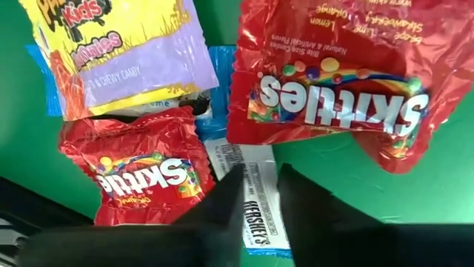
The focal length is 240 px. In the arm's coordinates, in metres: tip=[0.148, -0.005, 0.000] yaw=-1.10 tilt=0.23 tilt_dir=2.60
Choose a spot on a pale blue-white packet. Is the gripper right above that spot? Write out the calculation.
Pale blue-white packet: pixel (255, 178)
Where the gripper would land: (263, 174)
Offset right in the picture ~ -0.004 m
Offset up in the picture ~ -0.003 m
Picture right, in the arm's axes = (cos(yaw), sin(yaw)) = (cos(-1.10), sin(-1.10)) = (0.454, -0.891)
Picture up, in the arm's axes = (-sin(yaw), cos(yaw)) = (0.891, 0.454)
Move = offset right * picture right + offset up * picture up = -0.004 * (0.454, -0.891) + (-0.003) * (0.891, 0.454) = (-0.004, 0.002) m
Goal = tip + move = (0.148, -0.005) + (-0.004, 0.002) = (0.144, -0.003) m
Distance to move = sqrt((-0.004)**2 + 0.002**2) = 0.004 m
Lined up (within 0.02 m)? 0.004 < 0.02, so yes
